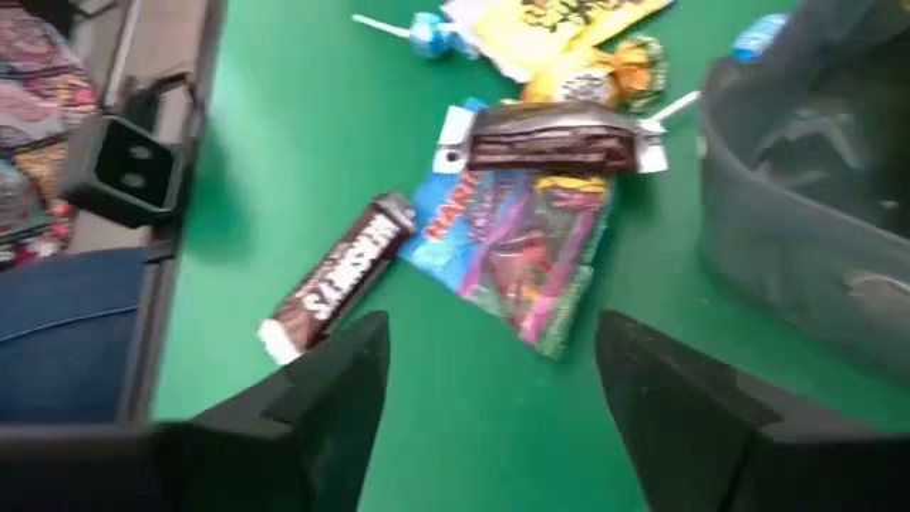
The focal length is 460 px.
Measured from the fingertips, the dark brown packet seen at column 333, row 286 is 109 millimetres away.
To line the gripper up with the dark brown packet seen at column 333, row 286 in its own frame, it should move 62 millimetres left and 27 millimetres down.
